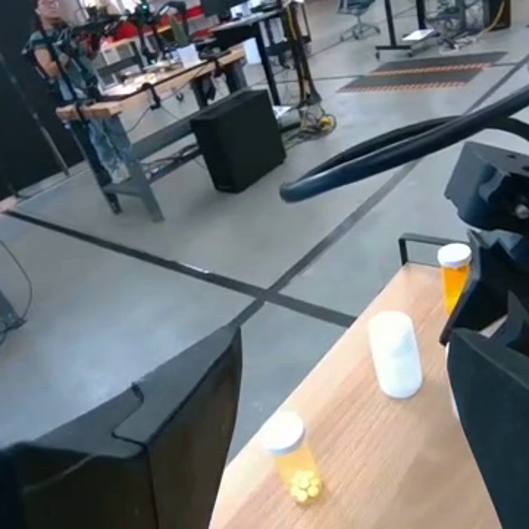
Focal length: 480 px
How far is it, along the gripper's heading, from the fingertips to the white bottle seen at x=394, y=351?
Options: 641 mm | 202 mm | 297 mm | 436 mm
202 mm
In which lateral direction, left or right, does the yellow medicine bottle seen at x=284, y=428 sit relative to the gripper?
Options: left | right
left
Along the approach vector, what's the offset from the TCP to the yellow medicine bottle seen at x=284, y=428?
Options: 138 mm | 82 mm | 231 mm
138 mm
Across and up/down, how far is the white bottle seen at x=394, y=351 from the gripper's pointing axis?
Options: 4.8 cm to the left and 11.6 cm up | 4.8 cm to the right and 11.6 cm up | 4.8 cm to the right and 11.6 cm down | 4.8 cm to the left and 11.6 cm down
4.8 cm to the right and 11.6 cm down
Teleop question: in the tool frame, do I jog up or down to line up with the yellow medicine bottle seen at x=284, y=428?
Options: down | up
down
